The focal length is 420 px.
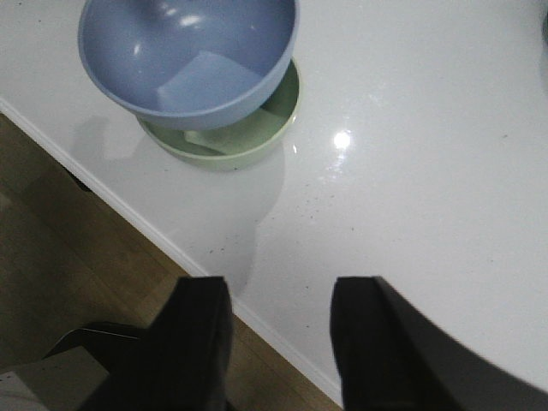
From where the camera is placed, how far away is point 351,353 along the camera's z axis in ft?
0.283

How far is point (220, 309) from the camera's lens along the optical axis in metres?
0.095

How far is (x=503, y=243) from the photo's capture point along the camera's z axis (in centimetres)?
33.9

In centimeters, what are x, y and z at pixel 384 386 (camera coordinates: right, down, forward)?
(2.0, 3.4, 7.5)

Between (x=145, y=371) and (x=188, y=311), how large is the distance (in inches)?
0.72

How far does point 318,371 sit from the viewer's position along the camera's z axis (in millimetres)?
300

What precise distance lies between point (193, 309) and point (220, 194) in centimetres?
26.6

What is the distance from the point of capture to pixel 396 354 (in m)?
0.082

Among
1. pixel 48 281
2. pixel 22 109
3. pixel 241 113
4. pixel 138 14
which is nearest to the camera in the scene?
pixel 241 113

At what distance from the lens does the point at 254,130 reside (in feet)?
1.226

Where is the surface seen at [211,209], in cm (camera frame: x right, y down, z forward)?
(-5.0, 1.1, 35.0)

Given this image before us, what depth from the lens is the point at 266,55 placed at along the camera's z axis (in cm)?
35.6

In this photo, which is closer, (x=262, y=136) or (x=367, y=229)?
(x=367, y=229)

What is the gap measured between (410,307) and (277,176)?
0.276 metres

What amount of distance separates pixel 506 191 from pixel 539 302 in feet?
0.303

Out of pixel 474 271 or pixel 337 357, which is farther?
pixel 474 271

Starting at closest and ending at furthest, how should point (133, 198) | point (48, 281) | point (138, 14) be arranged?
point (138, 14), point (133, 198), point (48, 281)

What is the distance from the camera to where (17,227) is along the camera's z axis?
114.2 centimetres

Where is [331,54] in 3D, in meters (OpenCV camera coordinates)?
(0.060, -0.140, 0.420)

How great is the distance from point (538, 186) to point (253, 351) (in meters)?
0.834

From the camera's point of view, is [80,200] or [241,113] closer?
[241,113]

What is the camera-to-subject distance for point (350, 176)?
364mm

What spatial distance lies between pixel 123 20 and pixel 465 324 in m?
0.335
